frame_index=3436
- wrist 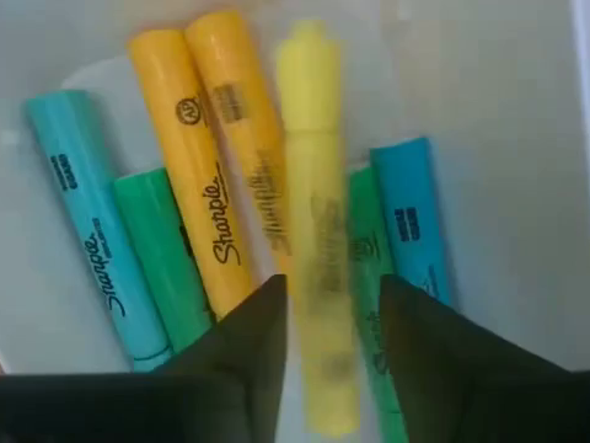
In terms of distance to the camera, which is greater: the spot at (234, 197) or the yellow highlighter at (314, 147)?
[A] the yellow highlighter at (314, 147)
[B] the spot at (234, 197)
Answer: [B] the spot at (234, 197)
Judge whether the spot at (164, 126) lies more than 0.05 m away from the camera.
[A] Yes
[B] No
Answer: [A] Yes
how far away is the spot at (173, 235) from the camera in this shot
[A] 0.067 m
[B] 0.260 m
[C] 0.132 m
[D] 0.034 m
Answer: [C] 0.132 m
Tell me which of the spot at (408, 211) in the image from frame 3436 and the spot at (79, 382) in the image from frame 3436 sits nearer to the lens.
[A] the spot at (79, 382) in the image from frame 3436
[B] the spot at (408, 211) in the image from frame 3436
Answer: [A] the spot at (79, 382) in the image from frame 3436
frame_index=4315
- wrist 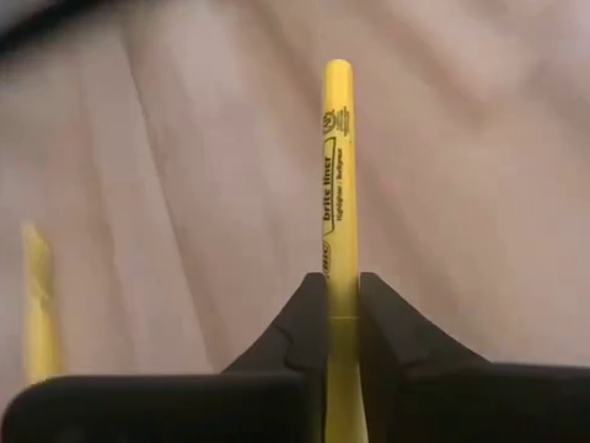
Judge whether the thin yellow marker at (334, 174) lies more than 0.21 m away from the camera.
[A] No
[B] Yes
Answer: [A] No
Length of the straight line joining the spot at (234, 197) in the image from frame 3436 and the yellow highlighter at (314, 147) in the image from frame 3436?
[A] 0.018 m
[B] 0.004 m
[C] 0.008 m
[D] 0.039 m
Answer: [D] 0.039 m
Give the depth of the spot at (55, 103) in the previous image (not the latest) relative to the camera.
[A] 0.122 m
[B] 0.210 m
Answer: [A] 0.122 m
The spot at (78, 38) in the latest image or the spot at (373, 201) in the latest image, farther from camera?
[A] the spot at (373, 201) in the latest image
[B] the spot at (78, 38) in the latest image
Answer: [B] the spot at (78, 38) in the latest image
